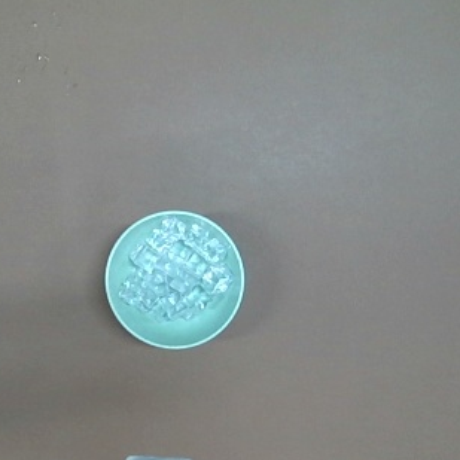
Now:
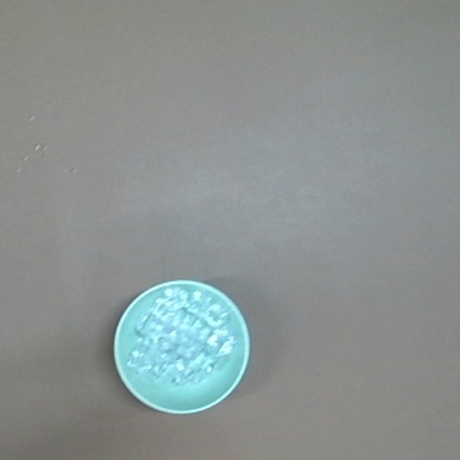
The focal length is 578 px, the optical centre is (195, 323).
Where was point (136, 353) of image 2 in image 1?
[128, 284]
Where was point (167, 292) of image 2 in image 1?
[165, 222]
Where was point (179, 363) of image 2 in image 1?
[171, 298]
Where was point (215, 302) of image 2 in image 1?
[213, 237]
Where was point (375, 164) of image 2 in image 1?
[398, 103]
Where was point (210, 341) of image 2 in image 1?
[205, 278]
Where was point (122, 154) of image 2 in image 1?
[128, 71]
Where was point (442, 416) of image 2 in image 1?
[439, 375]
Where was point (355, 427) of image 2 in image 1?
[347, 379]
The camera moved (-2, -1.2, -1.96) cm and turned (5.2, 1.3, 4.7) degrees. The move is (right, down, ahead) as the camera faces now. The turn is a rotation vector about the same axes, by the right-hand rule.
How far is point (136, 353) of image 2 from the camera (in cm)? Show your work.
Match in image 1: (128, 284)
Lens distortion: small
Without the rotation = (128, 284) rotated by (-5.2, -1.3, -4.7) degrees = (114, 343)
Disparity in x = 114 − 136 = -22 px
Pixels from centre = 114 − 195 = -81 px
Depth = (focal length × move right − pixels from centre × move ahead) ÷ disparity = (578 × (-2) − (-81) × (-1.96)) ÷ (-22) = (-1156 − 158.76) ÷ (-22) = -1314.76 ÷ (-22) = 59.8 cm
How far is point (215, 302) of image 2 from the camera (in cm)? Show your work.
Match in image 1: (213, 237)
Lens distortion: small
Without the rotation = (213, 237) rotated by (-5.2, -1.3, -4.7) degrees = (195, 289)
Disparity in x = 195 − 215 = -20 px
Pixels from centre = 195 − 195 = 0 px
Depth = (focal length × move right − pixels from centre × move ahead) ÷ disparity = (578 × (-2) − 0 × (-1.96)) ÷ (-20) = (-1156 − 0) ÷ (-20) = -1156 ÷ (-20) = 57.8 cm
